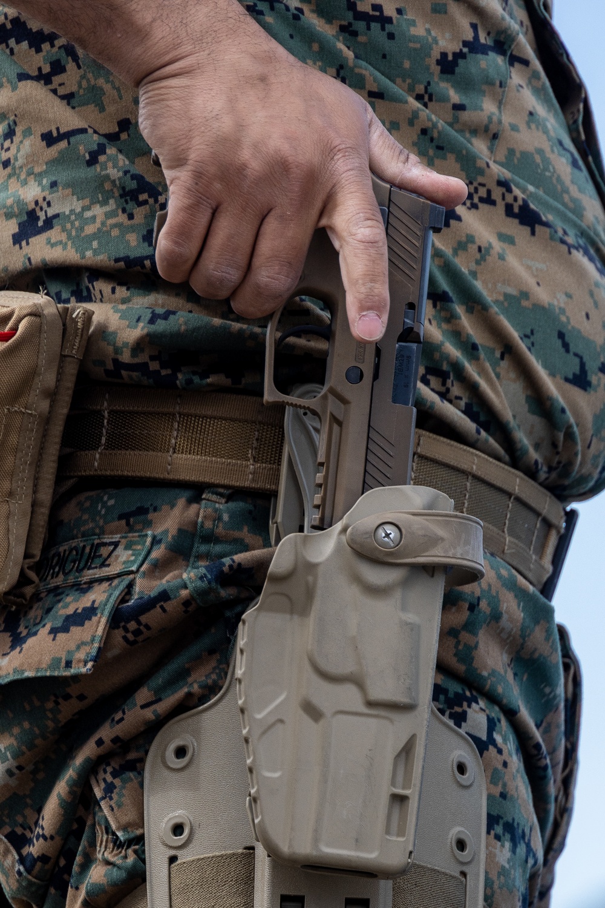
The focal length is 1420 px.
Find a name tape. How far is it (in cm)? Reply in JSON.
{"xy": [94, 559], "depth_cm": 78.7}
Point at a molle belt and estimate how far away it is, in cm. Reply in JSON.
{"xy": [255, 461], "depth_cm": 79.7}
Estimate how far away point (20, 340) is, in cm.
77.9
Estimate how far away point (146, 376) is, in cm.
79.5
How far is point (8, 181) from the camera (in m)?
0.846
